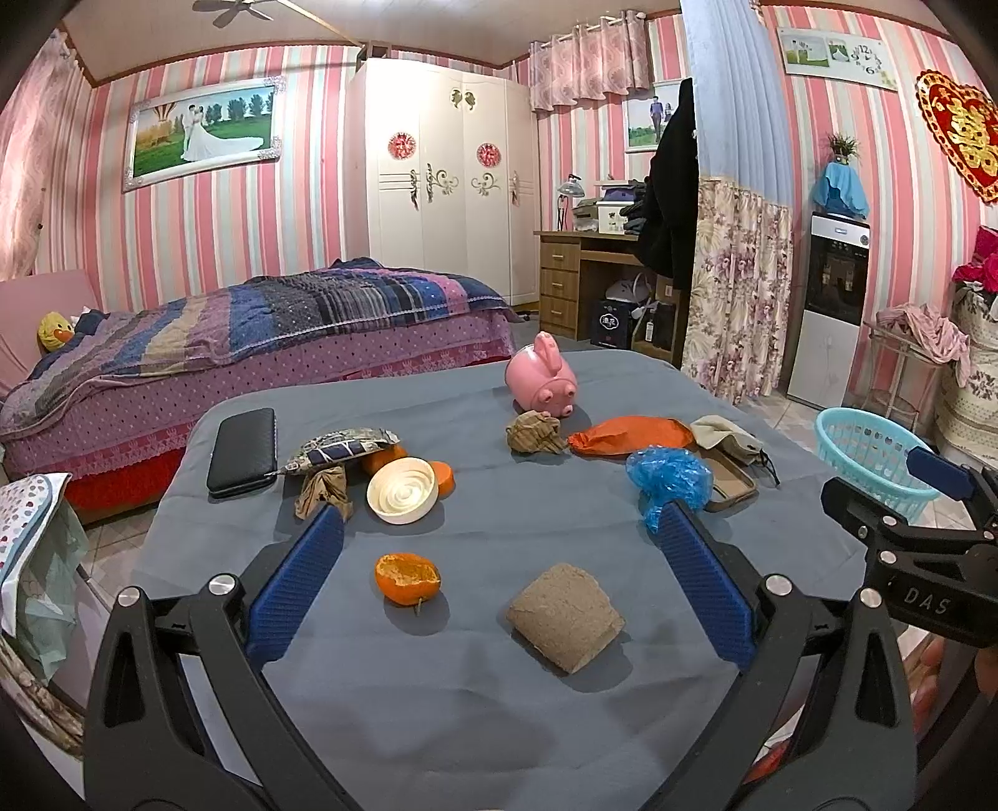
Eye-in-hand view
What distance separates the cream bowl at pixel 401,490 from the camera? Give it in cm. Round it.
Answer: 31cm.
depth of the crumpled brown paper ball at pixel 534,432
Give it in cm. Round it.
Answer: 38cm.
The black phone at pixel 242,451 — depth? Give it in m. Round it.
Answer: 0.35m.
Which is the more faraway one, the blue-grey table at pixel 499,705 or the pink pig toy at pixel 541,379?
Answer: The pink pig toy.
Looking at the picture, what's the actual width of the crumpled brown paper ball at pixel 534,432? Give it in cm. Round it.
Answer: 6cm.
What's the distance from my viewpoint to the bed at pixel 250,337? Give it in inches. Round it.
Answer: 39in.
